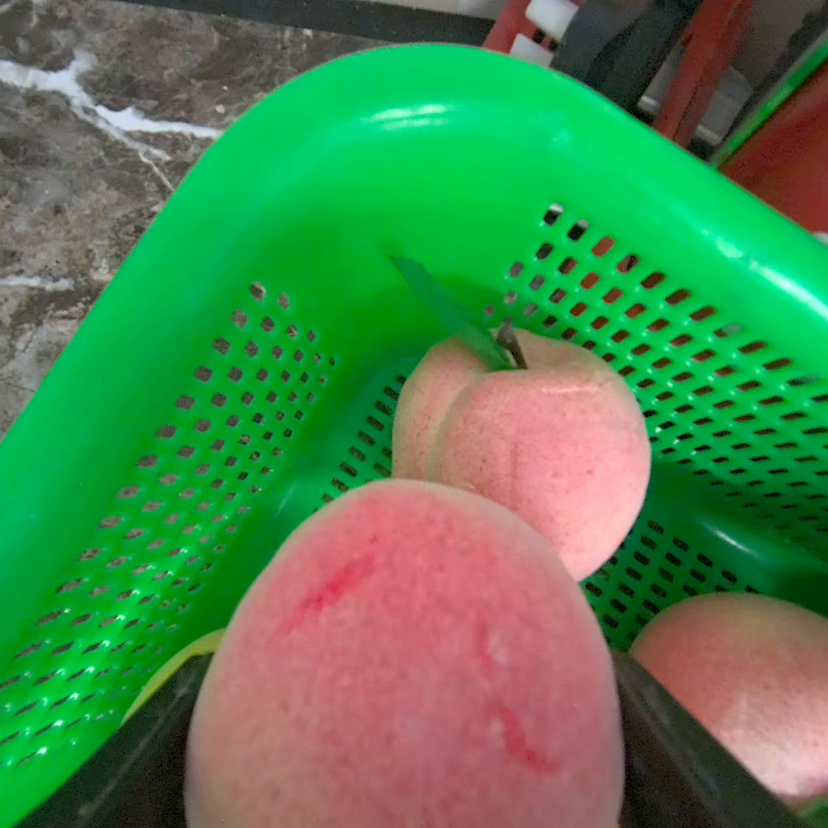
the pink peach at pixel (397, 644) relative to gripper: 0.2 centimeters left / 3.1 centimeters up / 1.7 centimeters back
